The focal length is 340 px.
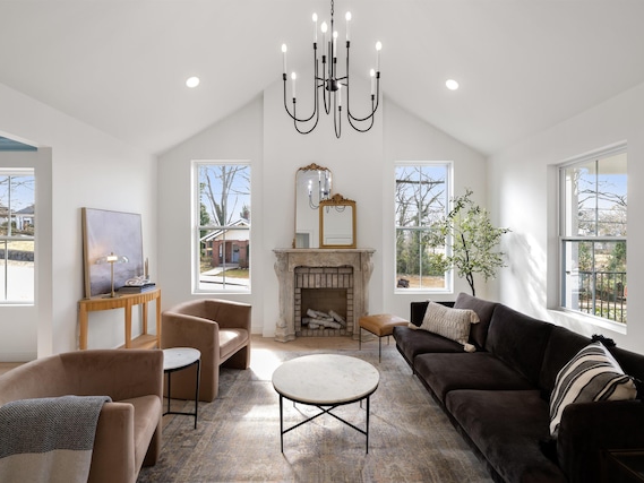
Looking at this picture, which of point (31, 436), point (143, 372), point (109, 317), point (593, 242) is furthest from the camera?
point (109, 317)

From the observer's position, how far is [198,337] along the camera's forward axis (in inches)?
110

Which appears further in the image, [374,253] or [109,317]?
[374,253]

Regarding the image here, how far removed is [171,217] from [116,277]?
1.33 meters

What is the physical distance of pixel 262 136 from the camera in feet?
16.1

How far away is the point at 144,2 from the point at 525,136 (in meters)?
3.96

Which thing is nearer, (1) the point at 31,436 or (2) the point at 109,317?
(1) the point at 31,436

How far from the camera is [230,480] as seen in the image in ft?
6.29

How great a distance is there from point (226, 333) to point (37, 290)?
1.66m

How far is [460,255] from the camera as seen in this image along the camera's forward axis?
460 centimetres

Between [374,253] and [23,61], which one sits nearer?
[23,61]

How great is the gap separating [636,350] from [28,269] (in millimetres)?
5854

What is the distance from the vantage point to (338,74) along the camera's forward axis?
4622 millimetres

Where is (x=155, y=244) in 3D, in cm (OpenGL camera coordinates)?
(-234, -5, -491)

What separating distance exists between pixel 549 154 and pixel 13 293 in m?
5.98

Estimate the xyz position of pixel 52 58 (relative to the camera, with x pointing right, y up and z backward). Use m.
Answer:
(-2.00, 1.36, -2.60)

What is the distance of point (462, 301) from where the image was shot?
3421mm

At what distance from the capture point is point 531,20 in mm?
2528

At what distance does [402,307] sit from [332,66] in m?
3.52

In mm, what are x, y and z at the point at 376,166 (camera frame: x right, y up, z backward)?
(755, 1032, -4752)

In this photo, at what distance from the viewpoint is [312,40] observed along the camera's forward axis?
4.15 metres

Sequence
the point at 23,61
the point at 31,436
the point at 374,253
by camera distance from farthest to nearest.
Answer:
the point at 374,253
the point at 23,61
the point at 31,436

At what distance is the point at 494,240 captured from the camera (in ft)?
14.5
